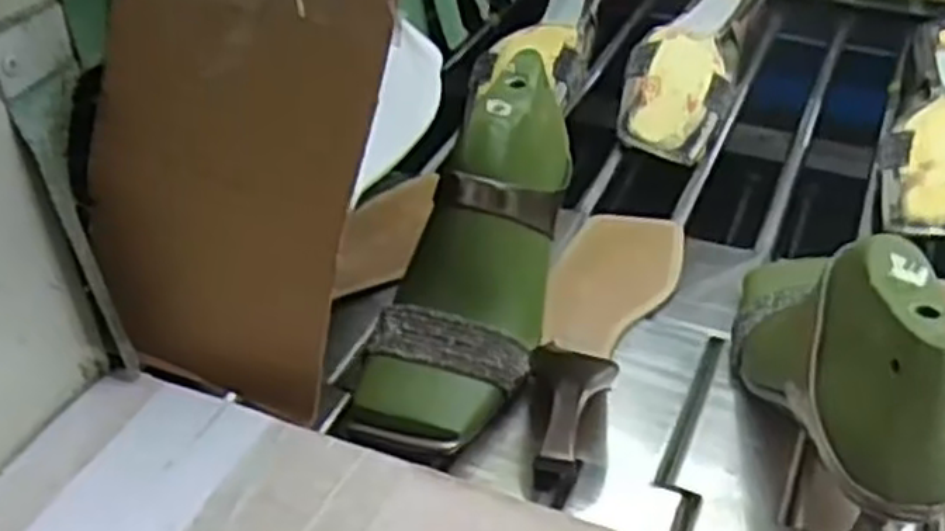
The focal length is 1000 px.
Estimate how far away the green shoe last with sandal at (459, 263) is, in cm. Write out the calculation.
Edges: (536, 50), (369, 443)
True size ~ 24.4 cm
Size in pixels = sqrt((536 - 369)**2 + (443 - 50)**2) = 427 px
Distance from the camera = focal length * true size / size in pixels = 1000 * 24.4 / 427 = 57.1 cm
